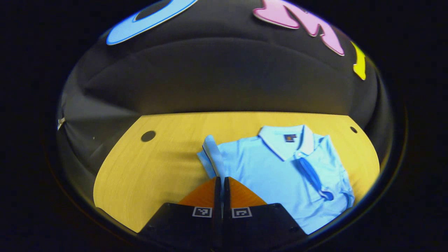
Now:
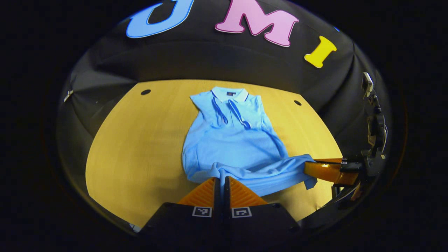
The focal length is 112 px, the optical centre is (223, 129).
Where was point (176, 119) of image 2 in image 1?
hidden
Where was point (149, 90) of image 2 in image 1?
[154, 132]
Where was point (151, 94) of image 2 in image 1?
[158, 139]
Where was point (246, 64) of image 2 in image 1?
[306, 83]
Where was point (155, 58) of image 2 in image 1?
[154, 79]
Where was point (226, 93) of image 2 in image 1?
[284, 137]
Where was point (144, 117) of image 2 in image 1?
[147, 193]
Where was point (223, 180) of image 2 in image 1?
on the gripper
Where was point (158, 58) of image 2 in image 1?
[158, 79]
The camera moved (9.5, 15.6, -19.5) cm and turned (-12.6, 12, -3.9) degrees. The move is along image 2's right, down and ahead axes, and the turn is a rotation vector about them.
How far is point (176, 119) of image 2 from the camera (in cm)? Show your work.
Same point in image 1: hidden, so can't triangulate
Depth by eye ≈ 35.3 cm
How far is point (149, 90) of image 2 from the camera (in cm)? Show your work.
Same point in image 1: (154, 132)
Lens distortion: too large to triangulate
Depth by eye ≈ 45.0 cm
